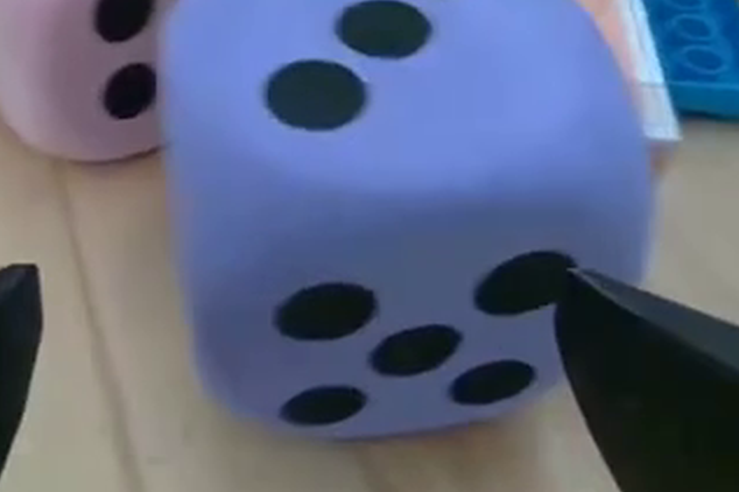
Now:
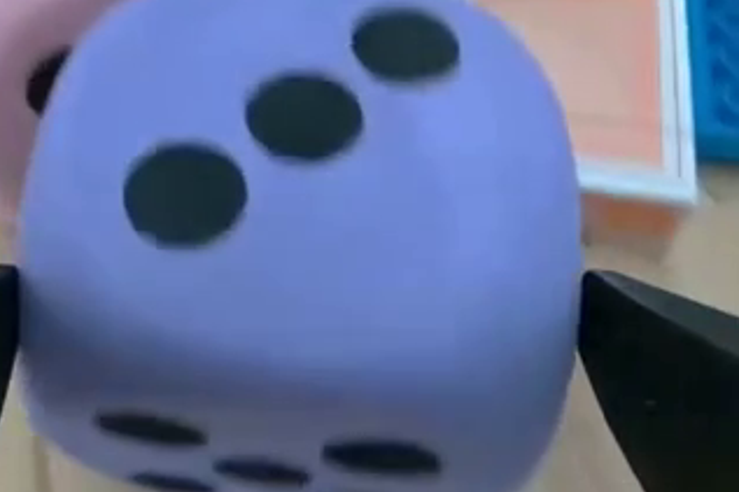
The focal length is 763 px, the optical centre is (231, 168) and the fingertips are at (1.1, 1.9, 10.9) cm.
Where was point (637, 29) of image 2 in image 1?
[601, 5]
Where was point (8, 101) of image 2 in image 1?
[79, 28]
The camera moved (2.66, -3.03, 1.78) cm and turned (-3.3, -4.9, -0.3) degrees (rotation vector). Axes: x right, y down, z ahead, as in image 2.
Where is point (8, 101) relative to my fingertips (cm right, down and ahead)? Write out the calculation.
In image 1: (79, 28)
Lens distortion: small
Without the rotation = (79, 28) rotated by (3.3, 4.9, 0.3) degrees = (145, -16)
Disparity in x = 145 - 8 = 137 px
Pixels from centre = 145 - 231 = -86 px
Depth = (focal length × move right - pixels from centre × move ahead) / disparity = (763 × 2.66 - (-86) × 1.78) / 137 = (2029.58 - (-153.08)) / 137 = 2182.66 / 137 = 15.9 cm
Right of the camera = (x - centre x) × depth / focal length = (8 - 231) × 15.9 / 763 = -4.6 cm
Down from the camera = (y - centre y) × depth / focal length = (101 - 168) × 15.9 / 763 = -1.4 cm
From the fingertips = (right, down, depth) - fingertips = (-4.6, -1.4, 15.9) - (1.1, 1.9, 10.9) = (-5.7, -3.3, 5.0) cm
Between the fingers? no
